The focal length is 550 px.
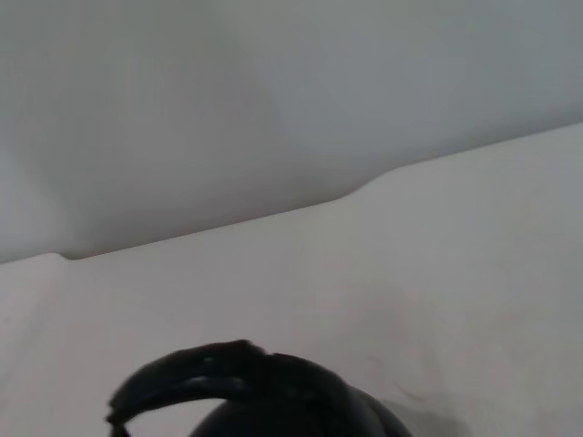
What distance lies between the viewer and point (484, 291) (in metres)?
0.36

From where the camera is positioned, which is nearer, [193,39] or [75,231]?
[193,39]

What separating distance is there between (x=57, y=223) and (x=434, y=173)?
41.7cm

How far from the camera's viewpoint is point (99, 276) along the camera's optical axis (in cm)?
56.0

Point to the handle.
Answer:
[229,373]

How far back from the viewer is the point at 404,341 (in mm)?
355

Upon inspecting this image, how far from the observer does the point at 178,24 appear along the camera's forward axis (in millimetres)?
433

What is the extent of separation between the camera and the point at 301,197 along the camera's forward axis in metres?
0.55

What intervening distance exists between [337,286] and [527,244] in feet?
0.45

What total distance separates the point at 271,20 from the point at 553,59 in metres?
0.21

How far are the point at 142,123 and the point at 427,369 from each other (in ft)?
1.09

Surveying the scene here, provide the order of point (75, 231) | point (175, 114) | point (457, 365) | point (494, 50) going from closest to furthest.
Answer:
point (457, 365) → point (494, 50) → point (175, 114) → point (75, 231)

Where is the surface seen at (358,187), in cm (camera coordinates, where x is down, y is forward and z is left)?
(-3.1, 52.5, -5.8)

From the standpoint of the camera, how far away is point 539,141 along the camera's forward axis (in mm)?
442

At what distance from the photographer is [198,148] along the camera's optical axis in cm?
52.0

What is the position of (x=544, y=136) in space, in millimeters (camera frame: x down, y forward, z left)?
(-67, 446, -198)

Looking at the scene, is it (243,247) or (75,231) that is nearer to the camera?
(243,247)

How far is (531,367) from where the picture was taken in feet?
1.01
